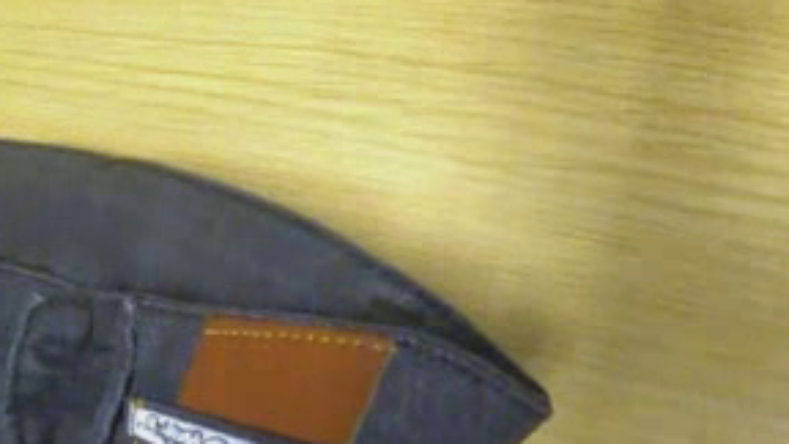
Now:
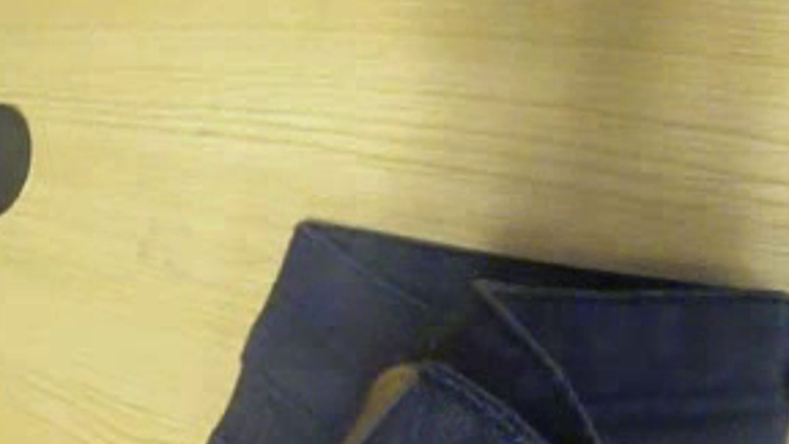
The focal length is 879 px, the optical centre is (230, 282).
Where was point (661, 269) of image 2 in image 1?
[76, 146]
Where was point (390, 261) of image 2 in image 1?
out of view
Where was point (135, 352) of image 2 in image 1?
out of view
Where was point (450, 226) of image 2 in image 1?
out of view
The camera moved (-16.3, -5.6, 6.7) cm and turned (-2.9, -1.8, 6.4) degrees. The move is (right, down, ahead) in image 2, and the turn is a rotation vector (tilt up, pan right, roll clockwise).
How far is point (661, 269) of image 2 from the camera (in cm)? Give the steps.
Match in image 1: (76, 146)
Lens distortion: too large to triangulate
Estimated depth ≈ 21.5 cm
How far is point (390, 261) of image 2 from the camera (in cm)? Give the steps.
Match in image 1: out of view, so can't triangulate
Estimated depth ≈ 25.8 cm
